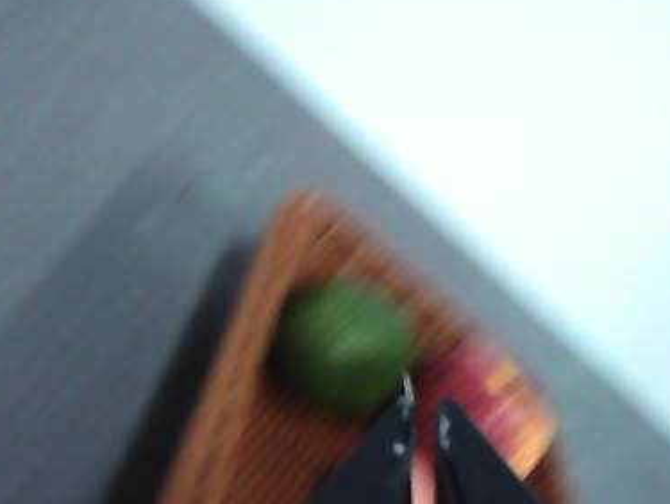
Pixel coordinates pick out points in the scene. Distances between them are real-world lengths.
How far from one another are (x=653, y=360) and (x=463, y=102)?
32.0cm

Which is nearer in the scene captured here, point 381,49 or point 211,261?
point 211,261

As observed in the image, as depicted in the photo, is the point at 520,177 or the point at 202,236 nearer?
the point at 202,236

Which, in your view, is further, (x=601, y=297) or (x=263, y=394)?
(x=601, y=297)

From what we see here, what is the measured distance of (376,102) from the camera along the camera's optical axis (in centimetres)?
73.1

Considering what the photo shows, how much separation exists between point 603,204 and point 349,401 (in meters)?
0.458

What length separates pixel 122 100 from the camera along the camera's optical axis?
0.450m

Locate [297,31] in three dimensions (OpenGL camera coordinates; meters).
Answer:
(-0.032, 0.193, -0.713)

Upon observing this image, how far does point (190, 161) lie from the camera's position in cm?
45.3

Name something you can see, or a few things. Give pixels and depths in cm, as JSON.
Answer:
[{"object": "round green fruit", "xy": [342, 345], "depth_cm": 35.3}]

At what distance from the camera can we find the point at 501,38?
0.694 m

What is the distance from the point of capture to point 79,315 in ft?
1.051

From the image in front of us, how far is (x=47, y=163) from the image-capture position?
0.369 meters

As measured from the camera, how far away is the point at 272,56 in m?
0.665

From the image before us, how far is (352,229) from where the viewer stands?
419mm

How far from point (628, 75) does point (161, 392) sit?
53.4cm

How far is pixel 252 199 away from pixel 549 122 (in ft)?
1.158

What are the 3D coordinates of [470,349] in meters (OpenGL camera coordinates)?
(0.066, -0.047, -0.390)
